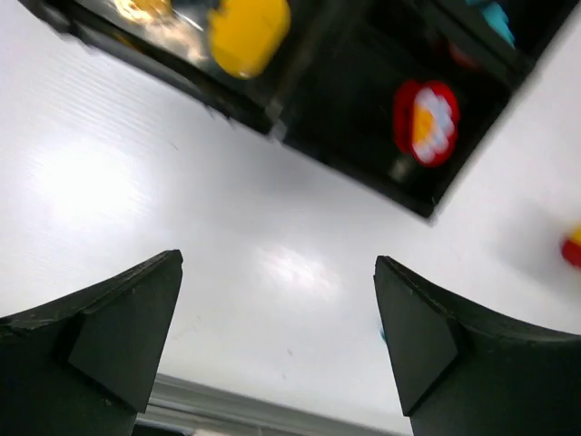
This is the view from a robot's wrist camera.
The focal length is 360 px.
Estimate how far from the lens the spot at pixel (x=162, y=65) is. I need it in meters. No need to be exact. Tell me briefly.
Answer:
Measured from the camera, the spot at pixel (x=162, y=65) is 0.21 m away.
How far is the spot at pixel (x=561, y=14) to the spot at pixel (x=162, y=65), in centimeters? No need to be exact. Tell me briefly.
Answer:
The distance from the spot at pixel (x=561, y=14) to the spot at pixel (x=162, y=65) is 30 cm.
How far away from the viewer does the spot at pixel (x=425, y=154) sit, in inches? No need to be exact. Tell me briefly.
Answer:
The spot at pixel (x=425, y=154) has a depth from the camera of 12 in.
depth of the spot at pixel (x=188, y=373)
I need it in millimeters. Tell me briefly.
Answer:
The estimated depth of the spot at pixel (x=188, y=373) from the camera is 408 mm.
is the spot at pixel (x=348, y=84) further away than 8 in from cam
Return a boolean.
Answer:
True
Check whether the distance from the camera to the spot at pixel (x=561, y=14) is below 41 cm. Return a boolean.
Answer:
True
